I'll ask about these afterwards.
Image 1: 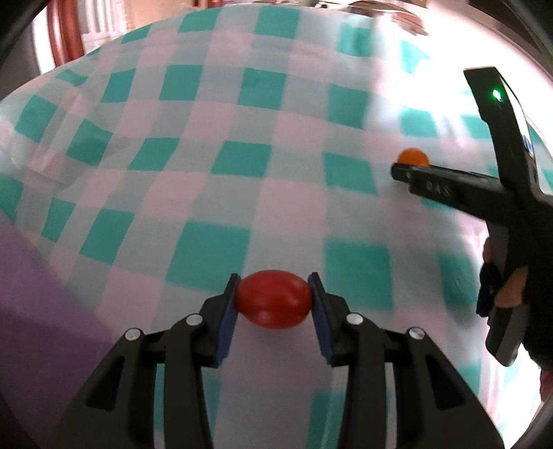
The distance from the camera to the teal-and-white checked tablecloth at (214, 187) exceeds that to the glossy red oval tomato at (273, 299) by 0.085 m.
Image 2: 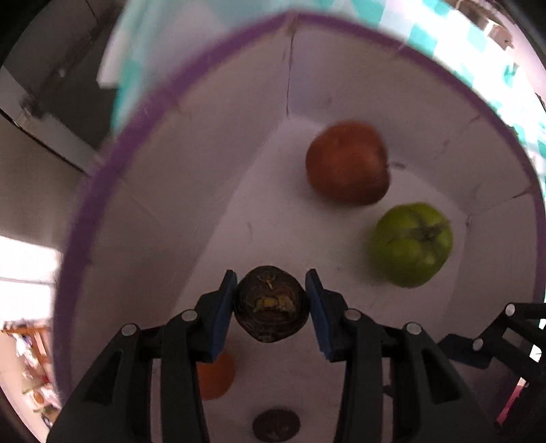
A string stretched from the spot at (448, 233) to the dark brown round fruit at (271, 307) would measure 0.122 m.
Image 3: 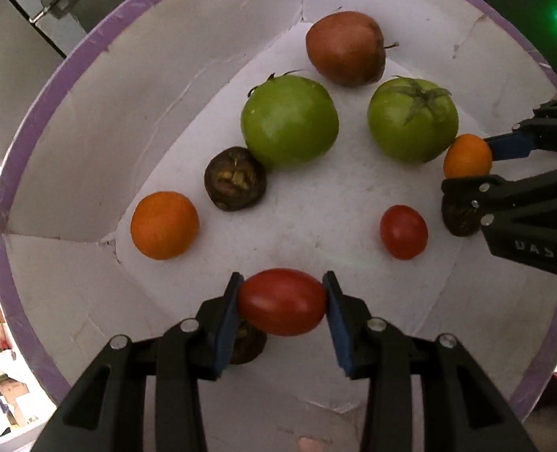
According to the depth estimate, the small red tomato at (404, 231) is 0.132 m from the camera.
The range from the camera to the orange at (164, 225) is 0.127 m.
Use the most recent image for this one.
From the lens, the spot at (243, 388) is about 0.133 m away.
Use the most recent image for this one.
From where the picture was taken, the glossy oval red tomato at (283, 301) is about 0.091 m away.
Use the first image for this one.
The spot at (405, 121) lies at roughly 0.213 m from the camera.
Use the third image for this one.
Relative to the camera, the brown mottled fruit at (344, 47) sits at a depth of 0.126 m.
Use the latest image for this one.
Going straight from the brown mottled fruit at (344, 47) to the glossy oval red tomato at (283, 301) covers 0.156 m.
